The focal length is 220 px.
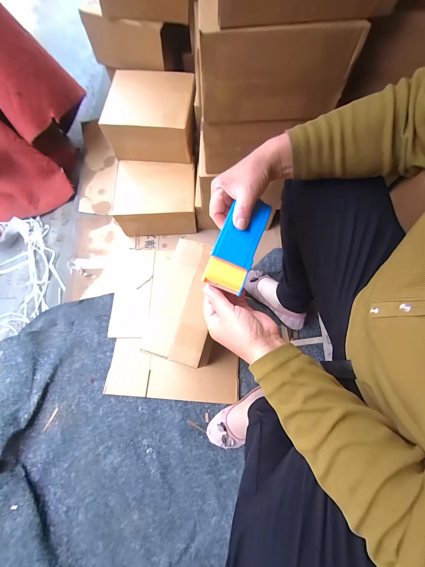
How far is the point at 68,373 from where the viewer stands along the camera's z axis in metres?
0.68

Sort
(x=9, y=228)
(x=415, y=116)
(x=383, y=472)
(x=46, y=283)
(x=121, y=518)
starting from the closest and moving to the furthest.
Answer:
(x=383, y=472)
(x=415, y=116)
(x=121, y=518)
(x=46, y=283)
(x=9, y=228)

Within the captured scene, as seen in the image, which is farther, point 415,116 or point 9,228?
point 9,228

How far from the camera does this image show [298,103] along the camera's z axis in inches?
17.03

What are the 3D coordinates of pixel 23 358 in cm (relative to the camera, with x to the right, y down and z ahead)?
(-57.7, 22.9, 67.7)

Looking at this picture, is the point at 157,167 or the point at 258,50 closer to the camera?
the point at 258,50

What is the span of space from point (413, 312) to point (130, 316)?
68.2 cm

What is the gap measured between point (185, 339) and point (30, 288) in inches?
28.54

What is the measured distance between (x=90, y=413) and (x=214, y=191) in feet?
2.33

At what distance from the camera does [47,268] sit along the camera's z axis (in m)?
0.84

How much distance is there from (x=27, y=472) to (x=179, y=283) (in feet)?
2.23

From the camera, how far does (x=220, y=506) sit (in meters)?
0.58

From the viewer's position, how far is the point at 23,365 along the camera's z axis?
2.205ft

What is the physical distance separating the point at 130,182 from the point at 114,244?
23.3cm

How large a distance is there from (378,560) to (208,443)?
49.4cm

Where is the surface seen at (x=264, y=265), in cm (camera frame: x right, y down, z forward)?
(18.0, -6.2, 77.2)

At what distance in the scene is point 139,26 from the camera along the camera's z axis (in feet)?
2.25

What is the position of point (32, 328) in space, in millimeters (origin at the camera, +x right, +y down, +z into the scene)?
(-592, 149, 732)

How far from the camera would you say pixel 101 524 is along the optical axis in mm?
577

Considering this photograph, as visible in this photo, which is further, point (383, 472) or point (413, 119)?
point (413, 119)

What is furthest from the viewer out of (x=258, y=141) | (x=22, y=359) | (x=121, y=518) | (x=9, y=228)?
(x=9, y=228)

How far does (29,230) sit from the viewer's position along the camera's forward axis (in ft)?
3.01

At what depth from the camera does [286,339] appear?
0.69 meters
